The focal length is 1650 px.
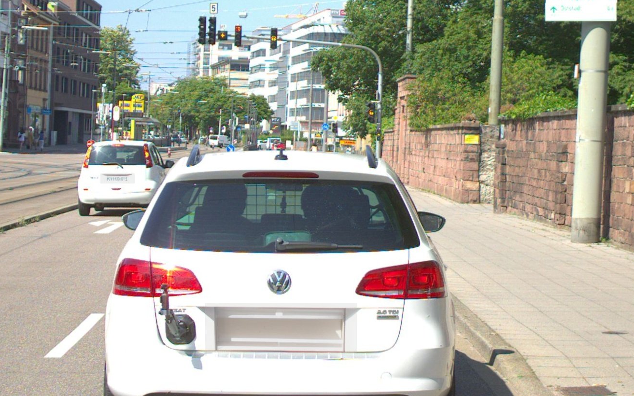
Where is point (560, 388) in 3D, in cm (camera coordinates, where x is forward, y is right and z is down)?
(1015, 149, 116)

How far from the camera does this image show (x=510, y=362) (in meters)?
11.1

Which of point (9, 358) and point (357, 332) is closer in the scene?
point (357, 332)

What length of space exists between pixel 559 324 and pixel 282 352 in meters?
6.27

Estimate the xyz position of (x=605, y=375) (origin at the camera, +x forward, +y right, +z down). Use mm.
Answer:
(10540, 1834, 1123)

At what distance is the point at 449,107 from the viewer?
4920 centimetres

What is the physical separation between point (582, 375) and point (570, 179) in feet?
59.6

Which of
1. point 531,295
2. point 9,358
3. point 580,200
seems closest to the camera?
point 9,358

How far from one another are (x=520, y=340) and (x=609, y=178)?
13195 mm

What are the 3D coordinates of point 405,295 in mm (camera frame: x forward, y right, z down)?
(7124, 381, 415)

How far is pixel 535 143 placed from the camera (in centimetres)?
3317

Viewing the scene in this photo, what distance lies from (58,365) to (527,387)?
3016 millimetres

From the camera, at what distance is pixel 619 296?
1500 centimetres

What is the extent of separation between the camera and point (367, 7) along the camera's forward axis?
2921 inches

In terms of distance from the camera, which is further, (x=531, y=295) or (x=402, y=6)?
(x=402, y=6)

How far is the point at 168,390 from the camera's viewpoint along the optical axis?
7.04m

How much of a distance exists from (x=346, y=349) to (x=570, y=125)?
2214 centimetres

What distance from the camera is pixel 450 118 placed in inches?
1878

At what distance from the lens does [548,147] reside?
31.3 meters

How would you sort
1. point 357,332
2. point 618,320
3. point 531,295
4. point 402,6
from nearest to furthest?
point 357,332, point 618,320, point 531,295, point 402,6

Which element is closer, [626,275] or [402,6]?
[626,275]

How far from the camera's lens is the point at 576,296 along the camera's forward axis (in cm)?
1530

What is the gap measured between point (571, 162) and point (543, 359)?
1786 centimetres
